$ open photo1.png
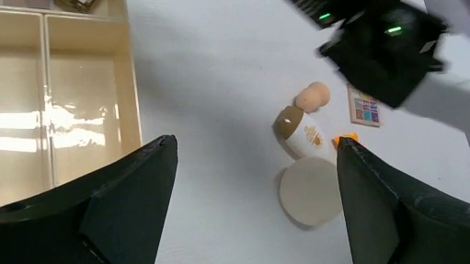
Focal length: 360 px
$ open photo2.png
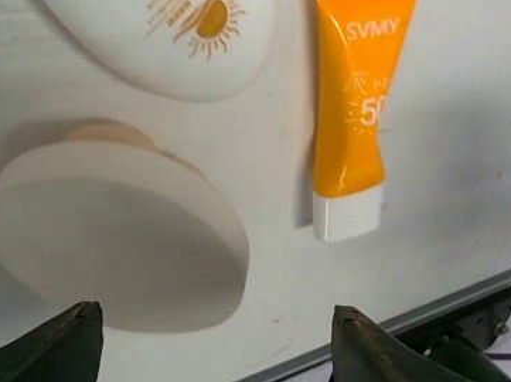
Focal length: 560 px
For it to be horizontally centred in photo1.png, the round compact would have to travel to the left.
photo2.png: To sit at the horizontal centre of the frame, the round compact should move right.
